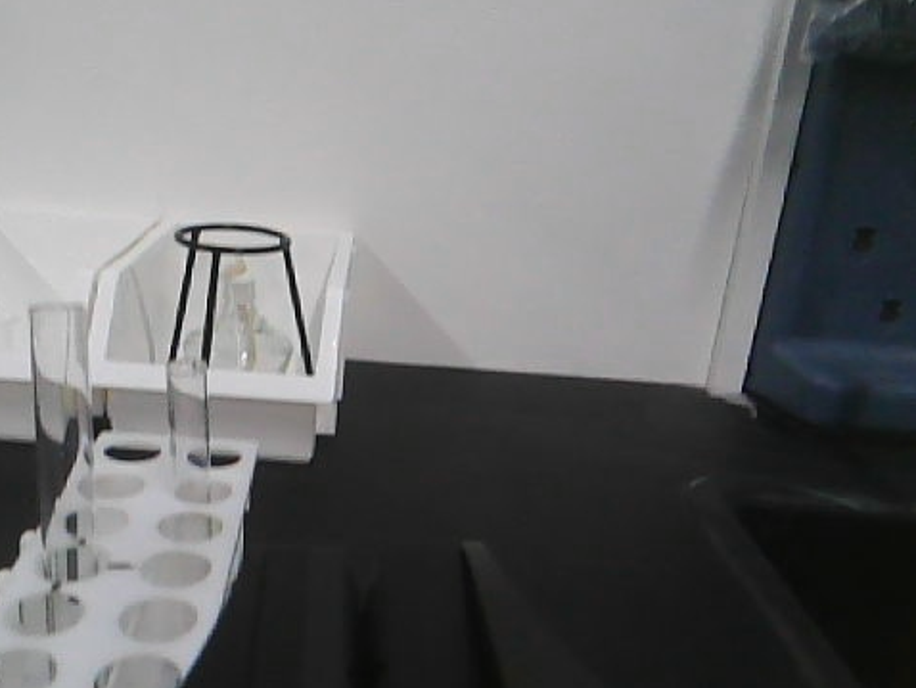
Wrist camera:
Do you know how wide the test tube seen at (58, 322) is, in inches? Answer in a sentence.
For the test tube seen at (58, 322), the width is 0.6 in.

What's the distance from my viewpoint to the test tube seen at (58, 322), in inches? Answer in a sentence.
In camera coordinates, the test tube seen at (58, 322) has a depth of 10.6 in.

